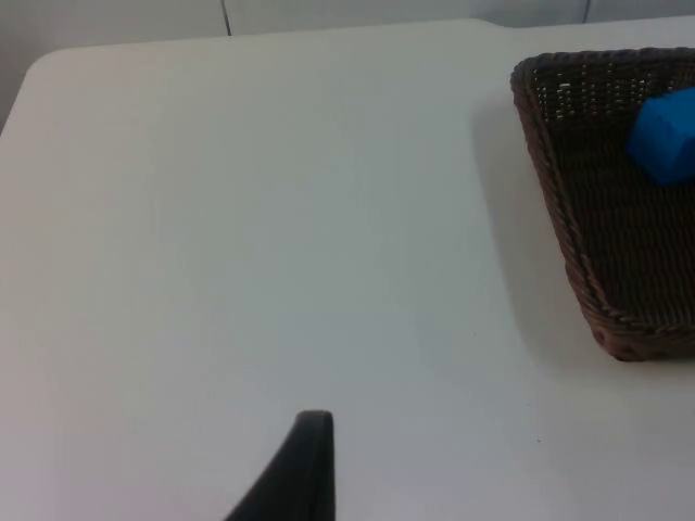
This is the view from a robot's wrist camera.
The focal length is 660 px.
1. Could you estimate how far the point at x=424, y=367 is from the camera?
18.0 in.
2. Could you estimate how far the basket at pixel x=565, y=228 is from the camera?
17.7 in.
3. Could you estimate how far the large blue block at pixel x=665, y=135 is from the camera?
20.6 in.
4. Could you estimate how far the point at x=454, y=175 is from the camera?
22.8 in.
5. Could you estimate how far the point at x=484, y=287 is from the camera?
19.7 in.
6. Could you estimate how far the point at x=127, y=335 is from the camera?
19.0 in.
